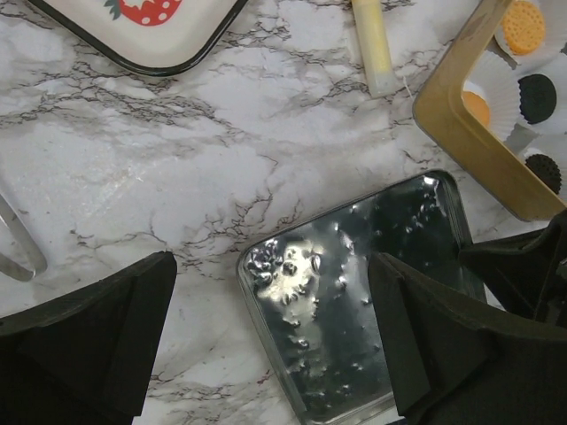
Q1. In this image, is the tan scalloped cookie at pixel (524,21) less than 10 cm from the tips of the fingers? (yes/no)
A1. No

Q2. In the approach direction, what's the distance between the fingertips and the yellow tube?
A2. 21.2 cm

Q3. Sideways distance, fingertips to the yellow tube?
A3. 7.8 cm right

